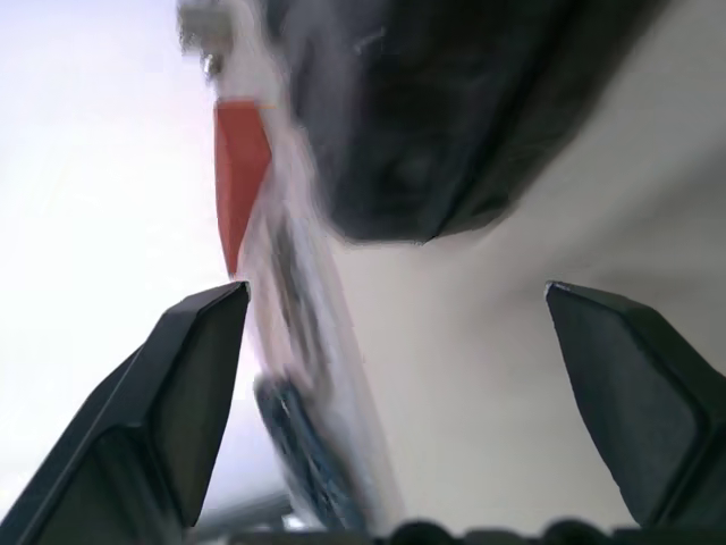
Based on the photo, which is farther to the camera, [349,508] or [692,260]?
[349,508]

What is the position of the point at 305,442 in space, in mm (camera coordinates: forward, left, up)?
(439, 56, -164)

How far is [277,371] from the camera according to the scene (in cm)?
54.6

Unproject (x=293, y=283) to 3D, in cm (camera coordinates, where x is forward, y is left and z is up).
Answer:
(43.0, 6.7, -0.8)

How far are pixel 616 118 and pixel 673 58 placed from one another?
0.054ft

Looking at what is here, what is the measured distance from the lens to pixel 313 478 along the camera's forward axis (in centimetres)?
41.3

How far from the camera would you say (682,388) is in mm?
63

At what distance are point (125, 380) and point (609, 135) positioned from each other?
121 mm

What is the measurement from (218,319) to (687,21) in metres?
0.118

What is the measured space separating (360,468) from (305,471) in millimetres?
57

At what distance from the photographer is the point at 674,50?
0.100 m

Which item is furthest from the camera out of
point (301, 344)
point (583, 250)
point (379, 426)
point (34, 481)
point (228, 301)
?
point (301, 344)

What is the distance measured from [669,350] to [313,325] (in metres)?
0.349

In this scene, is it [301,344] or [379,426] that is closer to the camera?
[379,426]

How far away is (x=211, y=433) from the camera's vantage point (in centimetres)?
7.9

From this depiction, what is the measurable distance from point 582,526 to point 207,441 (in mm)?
58

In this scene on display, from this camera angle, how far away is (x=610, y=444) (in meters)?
0.081

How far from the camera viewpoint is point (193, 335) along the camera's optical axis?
0.072 meters

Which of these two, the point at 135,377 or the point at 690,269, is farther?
the point at 690,269

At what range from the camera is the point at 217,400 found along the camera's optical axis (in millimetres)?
81

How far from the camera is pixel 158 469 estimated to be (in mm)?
62

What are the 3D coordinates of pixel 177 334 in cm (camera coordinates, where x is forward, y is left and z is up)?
(7.1, 2.9, -0.9)

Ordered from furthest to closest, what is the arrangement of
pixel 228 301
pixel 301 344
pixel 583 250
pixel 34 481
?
pixel 301 344, pixel 583 250, pixel 228 301, pixel 34 481
